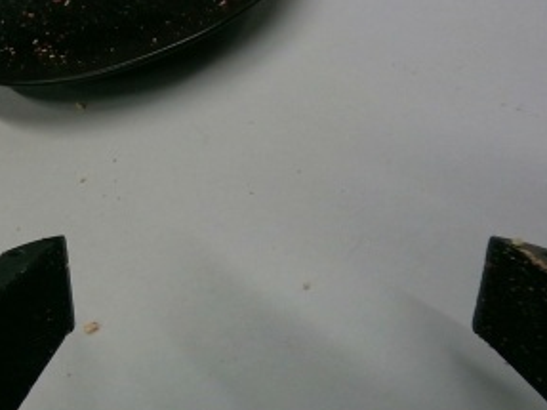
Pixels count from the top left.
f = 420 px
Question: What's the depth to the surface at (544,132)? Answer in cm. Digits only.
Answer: 15.1

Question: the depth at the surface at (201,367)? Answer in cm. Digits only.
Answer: 11.5

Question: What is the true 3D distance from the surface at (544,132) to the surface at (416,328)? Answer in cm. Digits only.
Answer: 8.7

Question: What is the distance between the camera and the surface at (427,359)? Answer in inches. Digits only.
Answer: 4.3

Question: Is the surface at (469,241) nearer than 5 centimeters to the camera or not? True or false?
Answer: False

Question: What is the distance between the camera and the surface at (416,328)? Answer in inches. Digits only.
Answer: 4.5

